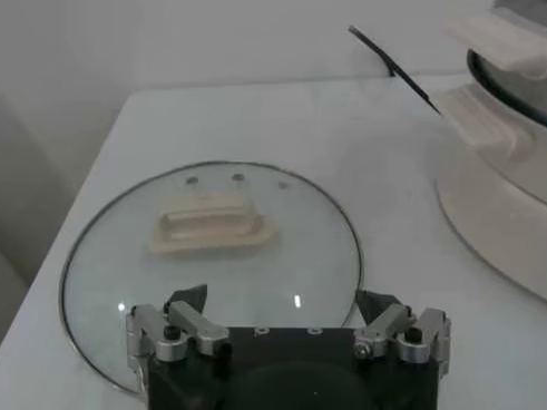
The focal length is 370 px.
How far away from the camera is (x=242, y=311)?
310 millimetres

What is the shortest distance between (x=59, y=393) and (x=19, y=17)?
0.542 metres

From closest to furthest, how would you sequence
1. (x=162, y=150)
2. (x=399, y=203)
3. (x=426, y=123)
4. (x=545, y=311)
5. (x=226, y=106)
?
(x=545, y=311)
(x=399, y=203)
(x=162, y=150)
(x=426, y=123)
(x=226, y=106)

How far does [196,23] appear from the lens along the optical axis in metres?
0.562

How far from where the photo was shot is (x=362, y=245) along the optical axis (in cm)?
36.8

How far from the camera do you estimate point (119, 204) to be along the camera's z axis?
40.7cm

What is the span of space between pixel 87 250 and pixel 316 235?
0.758ft

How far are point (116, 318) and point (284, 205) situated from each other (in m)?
0.199

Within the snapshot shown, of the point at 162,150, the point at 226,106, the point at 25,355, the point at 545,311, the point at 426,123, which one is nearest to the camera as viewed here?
the point at 25,355

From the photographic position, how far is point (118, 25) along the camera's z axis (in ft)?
1.811

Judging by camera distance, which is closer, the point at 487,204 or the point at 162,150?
the point at 487,204

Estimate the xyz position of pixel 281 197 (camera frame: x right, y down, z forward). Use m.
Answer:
(0.008, -0.008, 0.412)

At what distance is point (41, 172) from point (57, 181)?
0.105ft

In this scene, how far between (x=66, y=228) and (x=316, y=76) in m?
0.462

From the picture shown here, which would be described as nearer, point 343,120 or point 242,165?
point 242,165

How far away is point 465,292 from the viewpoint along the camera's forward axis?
0.328m

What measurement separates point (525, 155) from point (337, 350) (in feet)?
0.727

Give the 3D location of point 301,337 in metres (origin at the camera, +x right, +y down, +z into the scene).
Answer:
(0.012, 0.056, 0.156)

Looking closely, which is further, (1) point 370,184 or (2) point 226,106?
(2) point 226,106

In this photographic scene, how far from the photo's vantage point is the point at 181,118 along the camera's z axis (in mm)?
552

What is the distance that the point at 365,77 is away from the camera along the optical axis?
64.6 cm

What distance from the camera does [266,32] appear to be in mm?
581

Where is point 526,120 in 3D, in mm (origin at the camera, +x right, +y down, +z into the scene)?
(178, -59, 262)
